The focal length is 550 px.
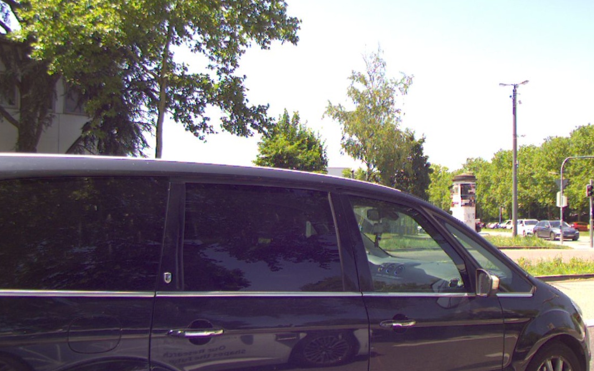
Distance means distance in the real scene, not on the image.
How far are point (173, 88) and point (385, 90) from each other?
76.5 ft

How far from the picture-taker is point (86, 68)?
1786 cm

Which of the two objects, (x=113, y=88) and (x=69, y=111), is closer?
(x=113, y=88)

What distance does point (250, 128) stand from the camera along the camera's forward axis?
60.5 ft

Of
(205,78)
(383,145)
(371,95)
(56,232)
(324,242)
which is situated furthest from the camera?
(371,95)

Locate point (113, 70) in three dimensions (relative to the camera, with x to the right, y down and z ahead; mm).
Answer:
(-6866, -4113, 20837)

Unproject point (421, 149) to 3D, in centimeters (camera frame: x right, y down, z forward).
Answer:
(1013, -286, 4446)

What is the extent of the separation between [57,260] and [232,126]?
57.9ft

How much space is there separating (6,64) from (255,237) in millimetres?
21610

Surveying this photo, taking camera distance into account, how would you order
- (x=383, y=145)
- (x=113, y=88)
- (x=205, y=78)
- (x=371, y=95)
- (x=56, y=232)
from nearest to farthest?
(x=56, y=232) → (x=113, y=88) → (x=205, y=78) → (x=383, y=145) → (x=371, y=95)

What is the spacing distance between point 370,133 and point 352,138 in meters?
2.64

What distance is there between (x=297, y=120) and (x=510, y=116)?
51.4ft

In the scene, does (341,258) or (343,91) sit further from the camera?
(343,91)

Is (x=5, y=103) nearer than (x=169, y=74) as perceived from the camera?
No

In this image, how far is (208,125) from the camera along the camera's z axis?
1946 centimetres

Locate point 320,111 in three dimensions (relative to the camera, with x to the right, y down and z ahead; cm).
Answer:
(175, -539, 4159)

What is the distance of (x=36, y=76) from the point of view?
21.4m

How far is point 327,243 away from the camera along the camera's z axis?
4.52 meters

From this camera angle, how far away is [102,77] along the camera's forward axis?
694 inches

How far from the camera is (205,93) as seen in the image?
760 inches

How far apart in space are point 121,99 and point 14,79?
222 inches

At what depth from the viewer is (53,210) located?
7.47ft

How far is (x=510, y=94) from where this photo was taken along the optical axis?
125 feet
